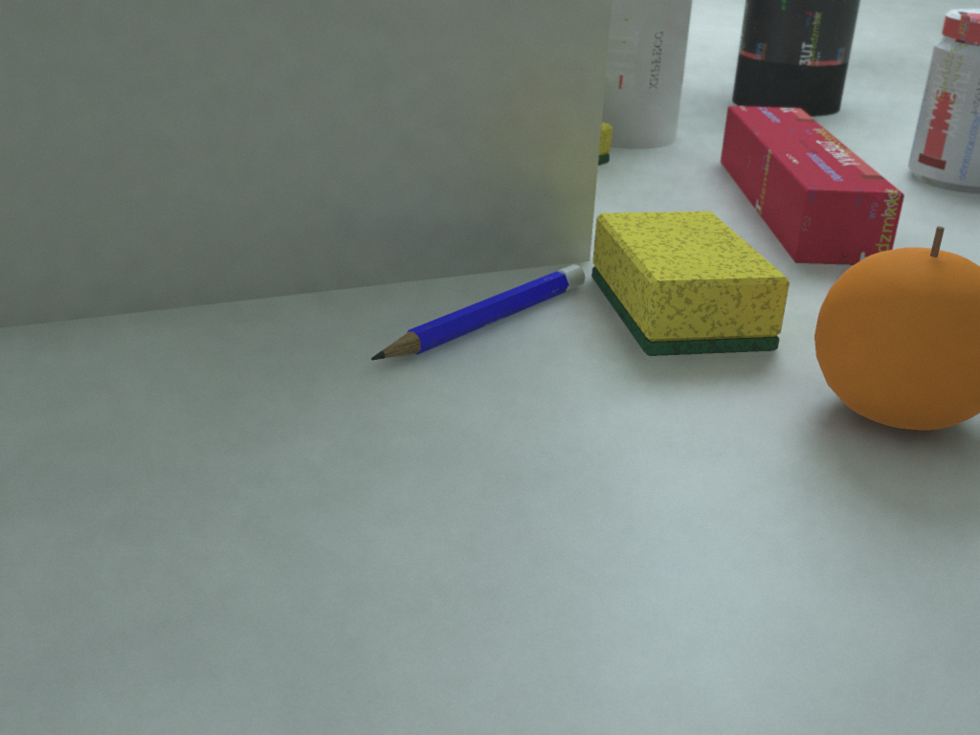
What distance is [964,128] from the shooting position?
63.4 cm

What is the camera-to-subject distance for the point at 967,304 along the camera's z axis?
33.9cm

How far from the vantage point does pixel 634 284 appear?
43.1cm

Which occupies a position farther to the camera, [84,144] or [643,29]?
[643,29]

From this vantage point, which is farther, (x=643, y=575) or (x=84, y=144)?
(x=84, y=144)

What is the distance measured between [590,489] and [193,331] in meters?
0.19

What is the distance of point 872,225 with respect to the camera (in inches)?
20.35

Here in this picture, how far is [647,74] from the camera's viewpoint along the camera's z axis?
698mm

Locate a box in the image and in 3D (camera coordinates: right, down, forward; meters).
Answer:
(810, 186), at (0.158, -0.090, 0.515)

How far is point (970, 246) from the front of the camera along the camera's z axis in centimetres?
56.0

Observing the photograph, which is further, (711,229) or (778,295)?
(711,229)

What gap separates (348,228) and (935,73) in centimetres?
40.2

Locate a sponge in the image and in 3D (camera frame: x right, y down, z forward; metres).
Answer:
(687, 283), at (0.078, -0.033, 0.410)

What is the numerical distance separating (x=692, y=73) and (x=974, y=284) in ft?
2.25

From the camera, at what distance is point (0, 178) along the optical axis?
0.40 meters

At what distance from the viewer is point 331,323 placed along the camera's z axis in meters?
0.44

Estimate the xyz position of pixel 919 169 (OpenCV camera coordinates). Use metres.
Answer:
(0.274, -0.126, 0.665)

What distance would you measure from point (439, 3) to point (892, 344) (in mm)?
229

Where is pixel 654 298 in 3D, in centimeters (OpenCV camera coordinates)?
(6.5, -2.7, 41.0)
